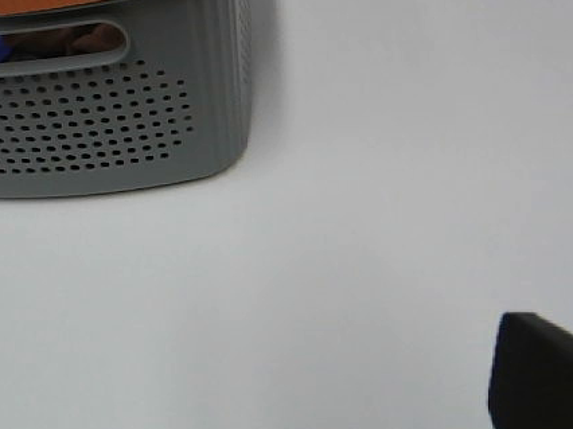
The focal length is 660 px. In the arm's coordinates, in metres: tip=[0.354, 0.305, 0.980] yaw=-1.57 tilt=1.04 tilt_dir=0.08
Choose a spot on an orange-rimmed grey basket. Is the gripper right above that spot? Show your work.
Orange-rimmed grey basket: pixel (89, 121)
Where the gripper would land: below the image
Offset right in the image ≈ -0.106 m
Offset up in the image ≈ 0.248 m
Image right, in the arm's axes = (cos(yaw), sin(yaw)) = (cos(-1.57), sin(-1.57)) = (0.001, -1.000)
Image up, in the arm's axes = (-sin(yaw), cos(yaw)) = (1.000, 0.001)
Move = offset right * image right + offset up * image up = -0.106 * (0.001, -1.000) + 0.248 * (1.000, 0.001) = (0.248, 0.106) m
Target = tip + move = (0.354, 0.305) + (0.248, 0.106) = (0.602, 0.411) m
Distance to move = sqrt(0.248^2 + 0.106^2) = 0.270 m
Lined up (within 0.02 m)? 0.270 >= 0.02, so no
